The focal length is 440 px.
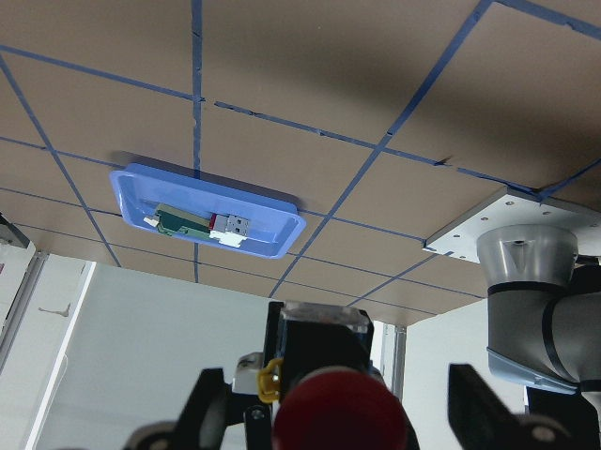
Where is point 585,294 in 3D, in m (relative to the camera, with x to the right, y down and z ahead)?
(0.383, 0.094, 0.588)

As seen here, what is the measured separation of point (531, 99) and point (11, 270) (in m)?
1.450

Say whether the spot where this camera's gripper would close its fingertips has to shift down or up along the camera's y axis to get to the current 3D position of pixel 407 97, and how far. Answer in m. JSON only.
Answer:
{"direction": "up", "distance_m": 0.197}

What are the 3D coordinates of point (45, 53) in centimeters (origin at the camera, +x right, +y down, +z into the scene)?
(-29.5, -19.7, 49.9)

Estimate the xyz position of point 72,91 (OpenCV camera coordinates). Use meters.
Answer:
(-0.295, -0.172, 0.559)

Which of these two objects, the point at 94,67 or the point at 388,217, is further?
the point at 388,217

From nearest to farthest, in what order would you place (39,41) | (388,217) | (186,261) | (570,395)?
(39,41) < (570,395) < (388,217) < (186,261)

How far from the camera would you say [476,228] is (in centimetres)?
70.6

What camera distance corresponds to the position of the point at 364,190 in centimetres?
68.2

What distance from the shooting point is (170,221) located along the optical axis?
845 mm

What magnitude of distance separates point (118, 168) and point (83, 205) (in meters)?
0.253

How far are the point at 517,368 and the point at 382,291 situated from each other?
0.555 meters

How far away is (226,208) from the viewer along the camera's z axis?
2.680 ft

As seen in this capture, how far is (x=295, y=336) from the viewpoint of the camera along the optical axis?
18.4 cm

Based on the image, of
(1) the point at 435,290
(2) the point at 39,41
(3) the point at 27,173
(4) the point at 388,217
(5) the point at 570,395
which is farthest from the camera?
(1) the point at 435,290

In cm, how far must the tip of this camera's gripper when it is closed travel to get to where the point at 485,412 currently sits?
5.7

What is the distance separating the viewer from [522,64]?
16.21 inches

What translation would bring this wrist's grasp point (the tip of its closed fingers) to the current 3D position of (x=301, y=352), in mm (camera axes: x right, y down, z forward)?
(-12, -4, 24)

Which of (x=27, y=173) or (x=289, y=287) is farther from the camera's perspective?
(x=289, y=287)

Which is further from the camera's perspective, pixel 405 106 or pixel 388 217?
pixel 388 217

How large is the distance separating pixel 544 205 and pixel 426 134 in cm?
22.2

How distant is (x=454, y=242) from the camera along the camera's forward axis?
2.532 feet

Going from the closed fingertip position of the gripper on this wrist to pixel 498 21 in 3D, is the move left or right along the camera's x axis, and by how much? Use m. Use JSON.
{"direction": "right", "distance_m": 0.156}

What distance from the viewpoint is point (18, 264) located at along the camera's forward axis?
1334 mm

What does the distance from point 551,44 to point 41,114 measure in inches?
25.10

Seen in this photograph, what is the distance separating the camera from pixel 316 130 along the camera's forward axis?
0.557 meters

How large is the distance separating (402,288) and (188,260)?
571mm
